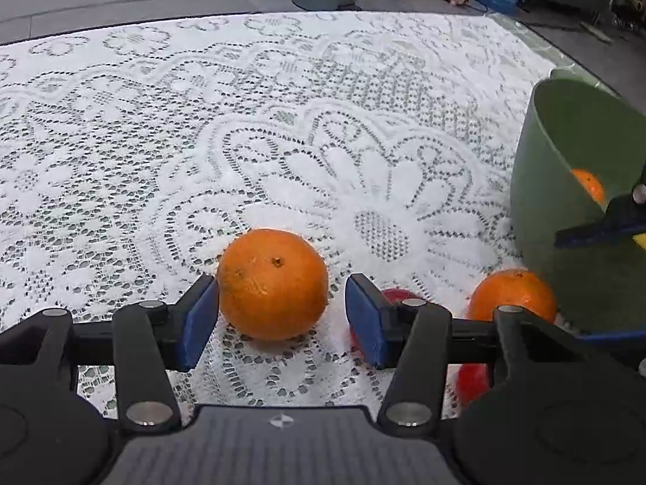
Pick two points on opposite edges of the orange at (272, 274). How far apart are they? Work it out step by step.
Physical size ≈ 4.6 cm
Edges: (272, 229), (272, 340)
Apparent size = 340 − 229 = 111 px
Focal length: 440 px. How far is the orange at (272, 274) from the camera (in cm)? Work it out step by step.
Depth = focal length × physical size / apparent size = 440 × 4.6 / 111 = 18.2 cm
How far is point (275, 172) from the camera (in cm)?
26.5
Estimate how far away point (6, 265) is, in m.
0.184
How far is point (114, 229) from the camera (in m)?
0.214
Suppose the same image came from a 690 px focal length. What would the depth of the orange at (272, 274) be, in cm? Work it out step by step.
Depth = focal length × physical size / apparent size = 690 × 4.6 / 111 = 28.6 cm
